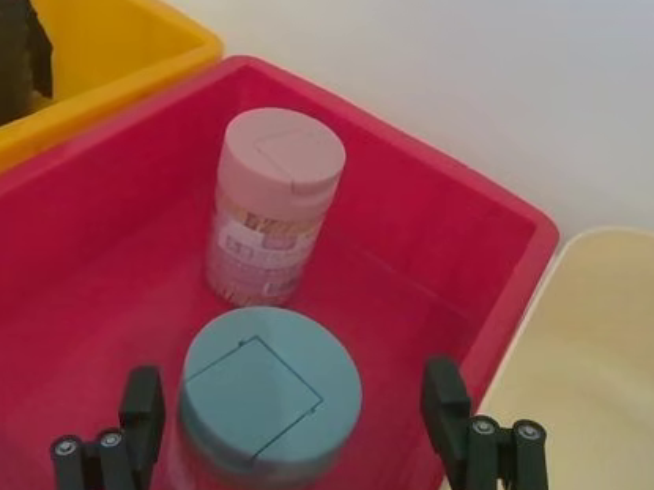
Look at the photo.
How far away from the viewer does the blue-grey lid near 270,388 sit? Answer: 16.5 centimeters
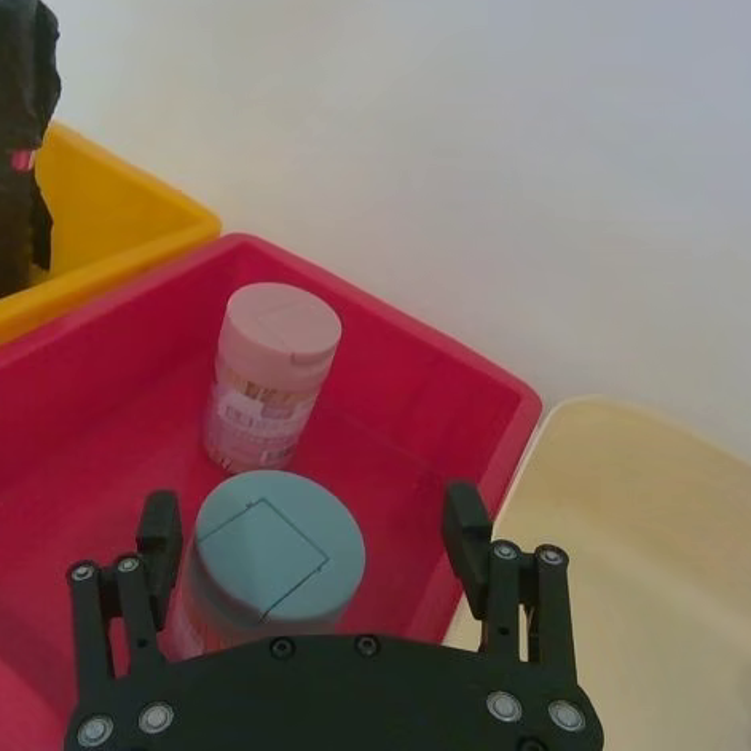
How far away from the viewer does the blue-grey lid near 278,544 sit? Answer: 17.4 centimeters
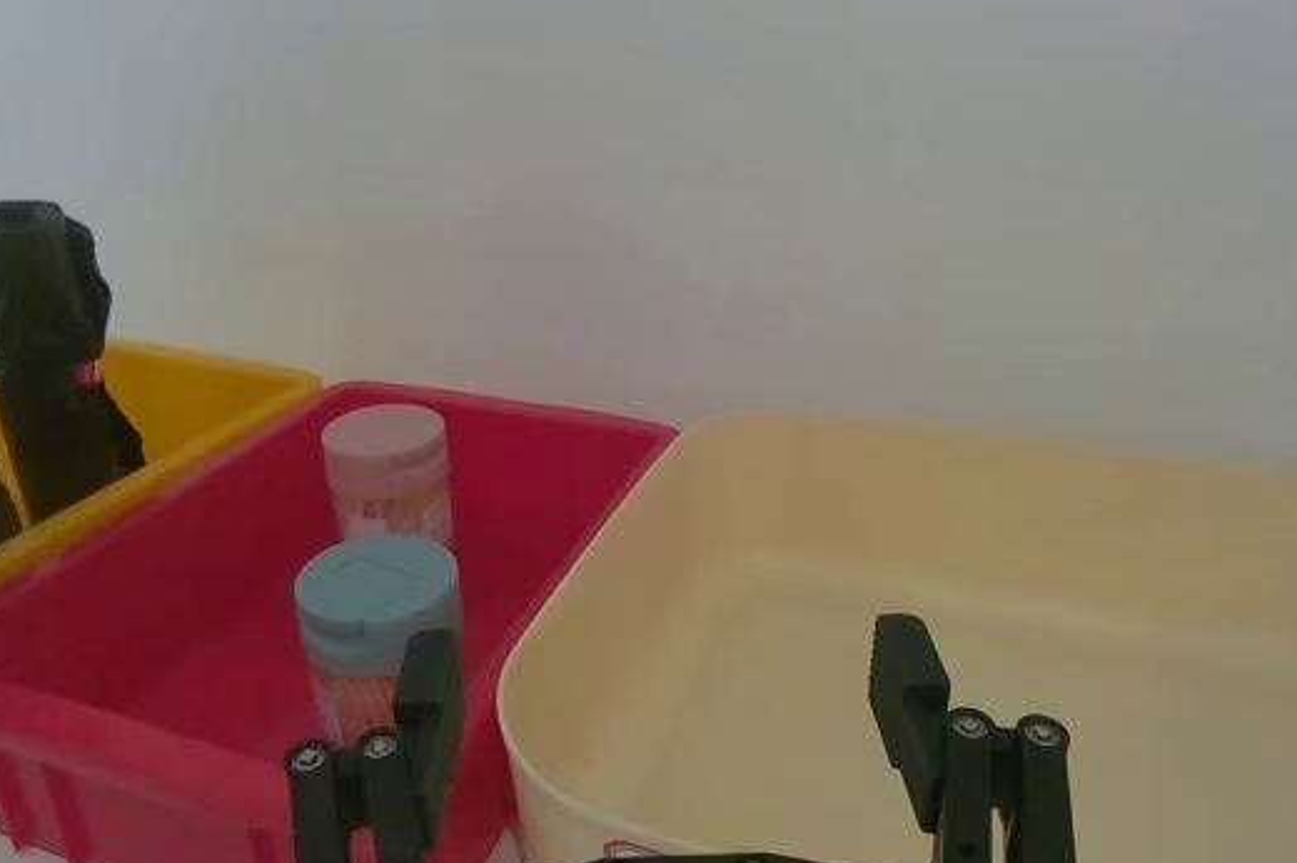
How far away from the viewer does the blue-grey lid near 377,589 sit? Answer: 29.4 centimeters
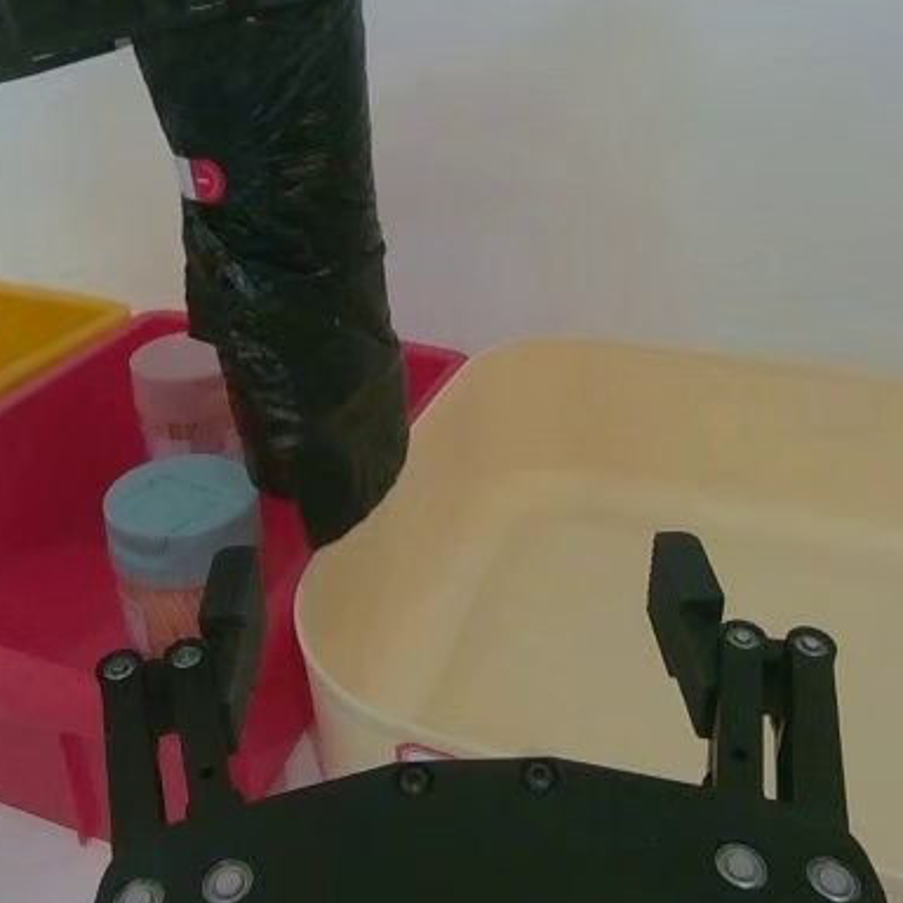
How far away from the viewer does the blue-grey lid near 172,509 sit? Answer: 29.3 centimeters
